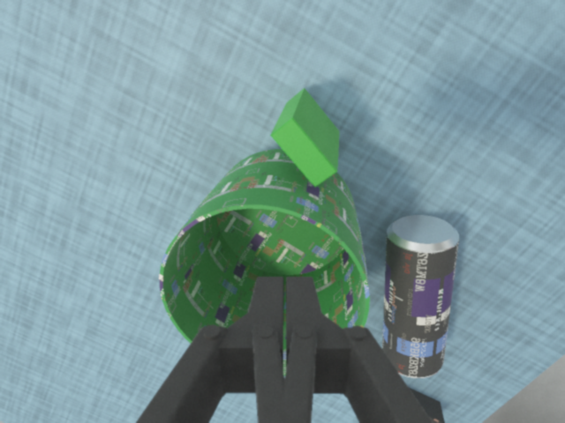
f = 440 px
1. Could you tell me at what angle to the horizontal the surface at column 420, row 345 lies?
About 2 deg
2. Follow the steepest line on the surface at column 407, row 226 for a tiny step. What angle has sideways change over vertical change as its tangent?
About 0 deg
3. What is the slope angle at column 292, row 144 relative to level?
About 0 deg
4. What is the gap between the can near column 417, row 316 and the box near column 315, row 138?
About 0.081 m
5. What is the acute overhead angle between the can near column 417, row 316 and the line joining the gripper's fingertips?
About 86 deg
